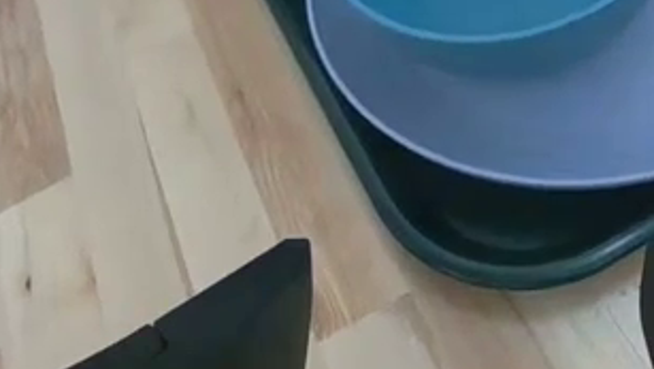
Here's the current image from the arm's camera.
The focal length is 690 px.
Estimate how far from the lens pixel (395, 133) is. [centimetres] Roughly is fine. Around 28 cm.
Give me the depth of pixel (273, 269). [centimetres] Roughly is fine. I'd say 9 cm.
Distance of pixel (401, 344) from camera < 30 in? Yes.
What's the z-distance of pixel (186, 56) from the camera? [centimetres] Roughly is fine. Around 39 cm.
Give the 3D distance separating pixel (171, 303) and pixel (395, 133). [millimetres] Roughly 128 mm in a straight line.
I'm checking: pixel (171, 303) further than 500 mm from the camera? No.
